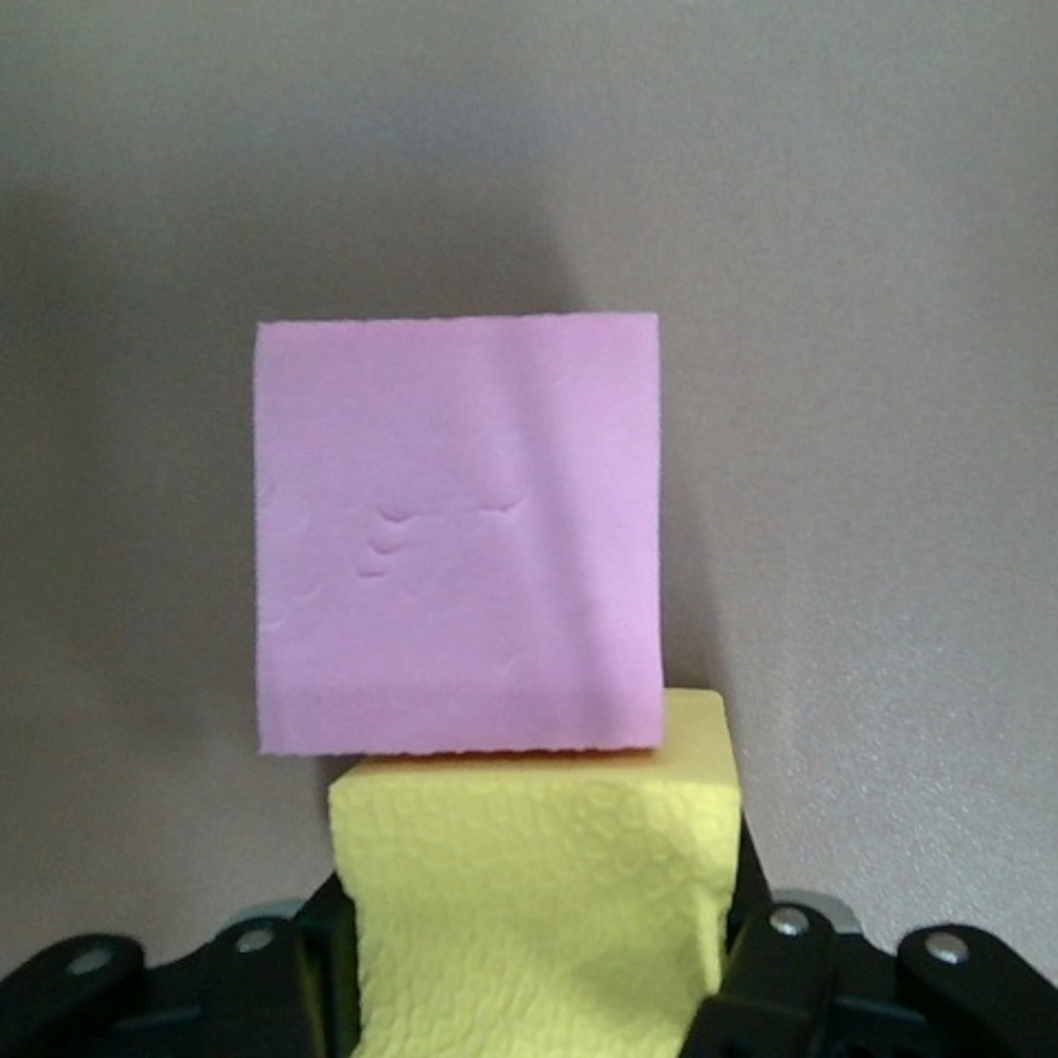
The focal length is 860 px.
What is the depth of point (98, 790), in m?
0.186
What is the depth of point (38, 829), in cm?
18.6
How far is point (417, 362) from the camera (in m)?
0.127
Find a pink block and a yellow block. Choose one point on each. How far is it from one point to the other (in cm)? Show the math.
Pink block: pixel (459, 468), depth ≈ 12.6 cm
Yellow block: pixel (541, 898), depth ≈ 12.1 cm
Difference across the image ≈ 6.3 cm
Depth difference = 12.6 - 12.1 = 0.5 cm
Distance = sqrt(difference across the image^2 + depth difference^2) = sqrt(6.3^2 + 0.5^2) = 6.3 cm
